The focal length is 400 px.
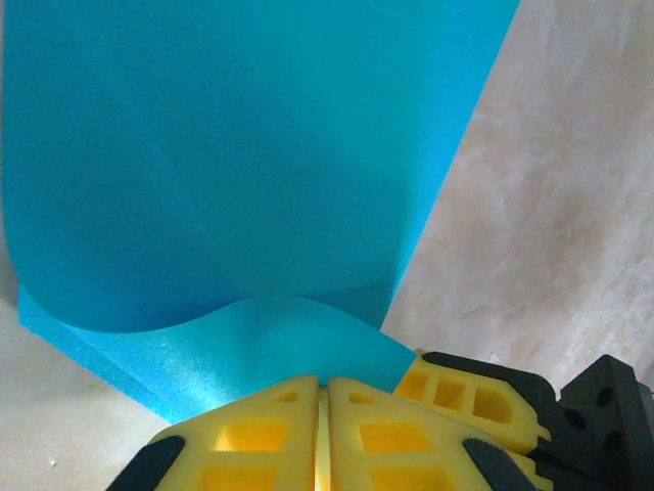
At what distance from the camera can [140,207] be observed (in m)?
0.075

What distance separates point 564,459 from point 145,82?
0.424 ft

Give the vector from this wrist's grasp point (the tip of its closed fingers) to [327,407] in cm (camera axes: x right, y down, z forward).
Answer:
(0.1, 0.1, -0.5)

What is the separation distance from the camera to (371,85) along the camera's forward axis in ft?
0.296

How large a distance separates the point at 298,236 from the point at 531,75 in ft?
0.311

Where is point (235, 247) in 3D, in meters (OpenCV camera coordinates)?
(-0.019, 0.000, 0.090)

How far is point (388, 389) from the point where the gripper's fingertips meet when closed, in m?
0.022

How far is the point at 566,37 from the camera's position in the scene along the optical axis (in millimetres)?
130

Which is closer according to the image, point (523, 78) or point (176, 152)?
point (176, 152)

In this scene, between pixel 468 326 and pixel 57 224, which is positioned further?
pixel 468 326

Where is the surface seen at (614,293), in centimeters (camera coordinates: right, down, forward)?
(20.7, 3.1, 28.0)

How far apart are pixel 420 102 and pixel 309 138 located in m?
0.031

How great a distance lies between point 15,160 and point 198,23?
3.7cm

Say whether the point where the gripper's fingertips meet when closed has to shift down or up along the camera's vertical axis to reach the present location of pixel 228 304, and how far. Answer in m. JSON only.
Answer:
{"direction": "up", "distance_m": 0.021}

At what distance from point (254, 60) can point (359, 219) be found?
4.9cm

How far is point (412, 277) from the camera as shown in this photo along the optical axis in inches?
5.33

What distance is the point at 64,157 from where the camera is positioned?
0.213 feet

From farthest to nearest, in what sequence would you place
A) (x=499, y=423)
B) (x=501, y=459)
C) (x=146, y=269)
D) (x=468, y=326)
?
1. (x=468, y=326)
2. (x=499, y=423)
3. (x=146, y=269)
4. (x=501, y=459)

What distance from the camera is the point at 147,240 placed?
0.078 m

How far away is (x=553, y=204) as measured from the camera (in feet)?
0.565

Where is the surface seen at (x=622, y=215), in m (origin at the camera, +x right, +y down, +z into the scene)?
(0.172, -0.019, 0.227)

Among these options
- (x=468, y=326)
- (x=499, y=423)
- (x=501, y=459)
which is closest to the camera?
(x=501, y=459)

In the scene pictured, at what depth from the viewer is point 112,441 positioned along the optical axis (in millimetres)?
94

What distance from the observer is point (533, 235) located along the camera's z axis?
0.569 feet

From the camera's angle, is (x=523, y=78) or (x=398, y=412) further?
(x=523, y=78)

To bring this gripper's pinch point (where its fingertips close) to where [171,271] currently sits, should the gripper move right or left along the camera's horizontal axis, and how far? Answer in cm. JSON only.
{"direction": "left", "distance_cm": 3.2}

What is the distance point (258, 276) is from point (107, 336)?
1.35 inches
